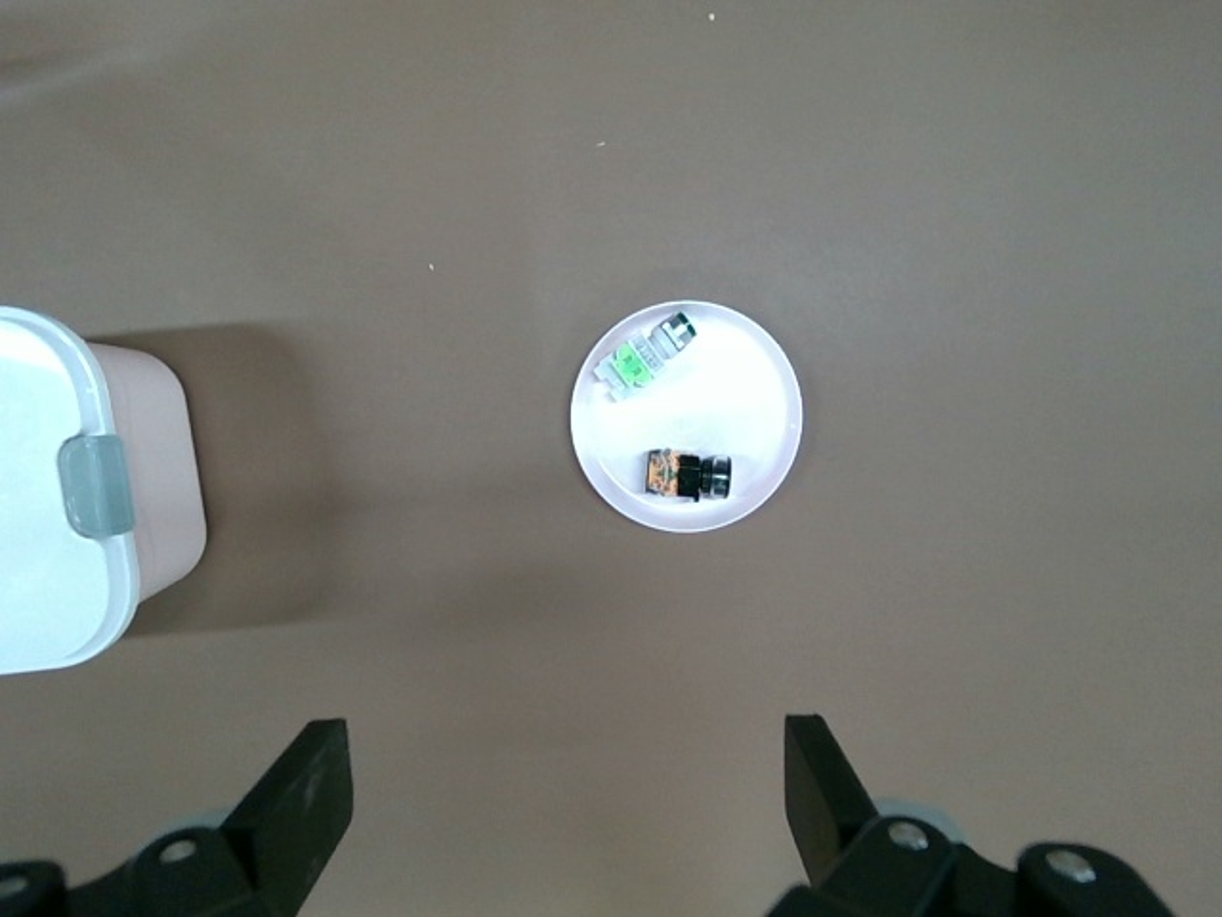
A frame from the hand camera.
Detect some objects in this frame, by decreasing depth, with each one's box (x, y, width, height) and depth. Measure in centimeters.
- white round plate: [571, 300, 231, 233], 59.9 cm
- small bottle: [645, 449, 86, 53], 58.6 cm
- small bottle: [594, 311, 101, 90], 57.2 cm
- white plastic container: [0, 306, 206, 368], 46.6 cm

